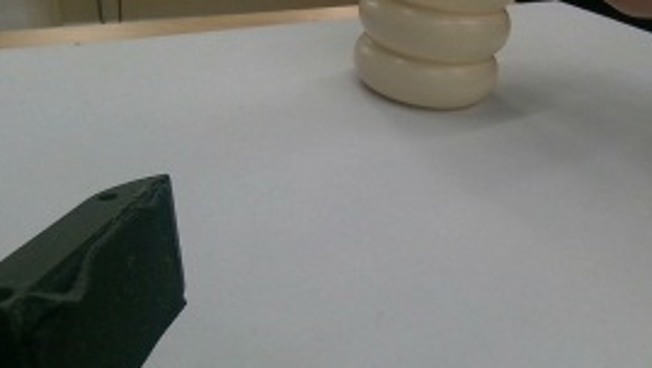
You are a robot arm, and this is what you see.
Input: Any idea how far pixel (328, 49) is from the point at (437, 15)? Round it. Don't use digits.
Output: fourteen centimetres
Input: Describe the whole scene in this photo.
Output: A cream-coloured object with rounded, stacked ring shapes stands on a plain white surface, with its top cut off by the edge of the photo. A dark, angular gripper finger reaches in from the lower left. Behind the white surface is a strip of light brown, and a bit of what looks like skin shows at the top right.
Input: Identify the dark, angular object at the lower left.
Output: It appears to be a finger of the robot's or hand-held gripper.
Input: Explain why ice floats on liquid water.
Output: Ice floats because water expands as it freezes, making ice less dense than liquid water.
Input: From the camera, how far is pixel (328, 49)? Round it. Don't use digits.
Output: forty-four centimetres
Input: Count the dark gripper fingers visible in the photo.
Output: One
